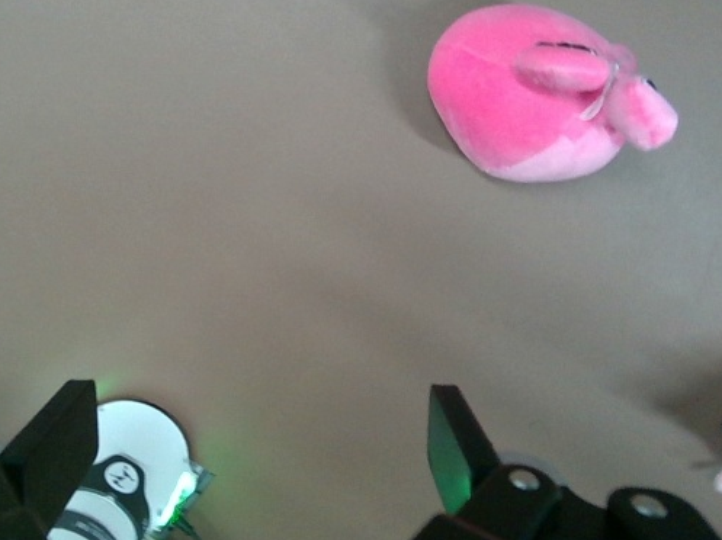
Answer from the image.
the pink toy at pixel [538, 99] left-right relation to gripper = right
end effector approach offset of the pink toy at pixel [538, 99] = 28.4 centimetres
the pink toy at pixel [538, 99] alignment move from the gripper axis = right 19.6 centimetres, up 12.1 centimetres
